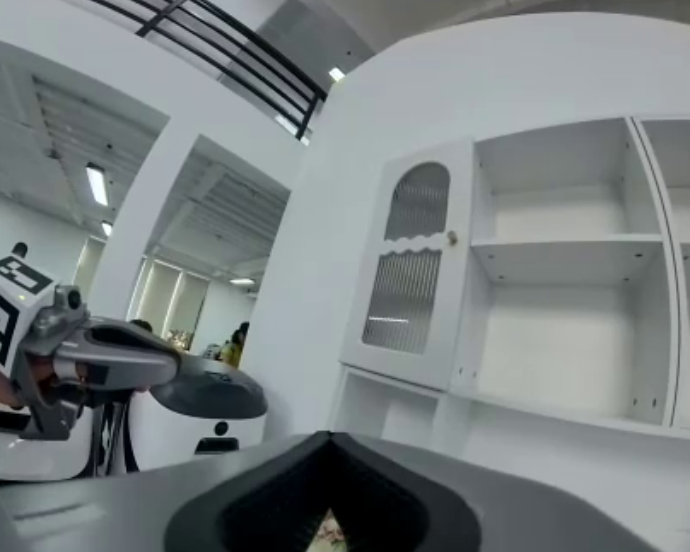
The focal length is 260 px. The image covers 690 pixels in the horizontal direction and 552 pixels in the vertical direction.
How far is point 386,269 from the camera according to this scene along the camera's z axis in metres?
0.668

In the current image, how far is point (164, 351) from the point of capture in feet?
0.645

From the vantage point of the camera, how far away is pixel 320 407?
0.944 m

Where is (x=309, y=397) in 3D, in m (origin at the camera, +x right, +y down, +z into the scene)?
(-0.146, 0.506, 1.000)

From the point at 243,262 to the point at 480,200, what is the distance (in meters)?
4.293

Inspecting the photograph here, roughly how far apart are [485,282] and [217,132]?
1.707 m

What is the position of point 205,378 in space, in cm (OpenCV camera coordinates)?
(-48.4, 34.6, 77.8)

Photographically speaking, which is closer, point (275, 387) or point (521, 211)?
point (521, 211)

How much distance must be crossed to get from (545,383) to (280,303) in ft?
4.103

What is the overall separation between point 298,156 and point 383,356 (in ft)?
5.847

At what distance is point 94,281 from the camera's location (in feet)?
3.246

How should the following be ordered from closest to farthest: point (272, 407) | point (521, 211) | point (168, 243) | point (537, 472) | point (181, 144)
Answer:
1. point (537, 472)
2. point (521, 211)
3. point (272, 407)
4. point (181, 144)
5. point (168, 243)

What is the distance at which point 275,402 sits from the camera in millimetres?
1141

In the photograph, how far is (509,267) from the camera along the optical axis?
0.573m

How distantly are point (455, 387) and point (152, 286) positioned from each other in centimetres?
665.7

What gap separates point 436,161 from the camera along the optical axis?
677 mm

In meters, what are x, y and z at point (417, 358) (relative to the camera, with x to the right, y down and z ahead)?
(0.154, 0.169, 0.514)

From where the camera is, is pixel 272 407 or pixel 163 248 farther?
pixel 163 248

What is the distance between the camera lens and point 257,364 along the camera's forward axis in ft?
4.500

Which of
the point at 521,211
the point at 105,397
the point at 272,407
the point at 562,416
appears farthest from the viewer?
the point at 272,407

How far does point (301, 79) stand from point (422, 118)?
161.7cm

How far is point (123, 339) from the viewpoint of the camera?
0.194 m

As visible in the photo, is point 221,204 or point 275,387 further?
point 221,204
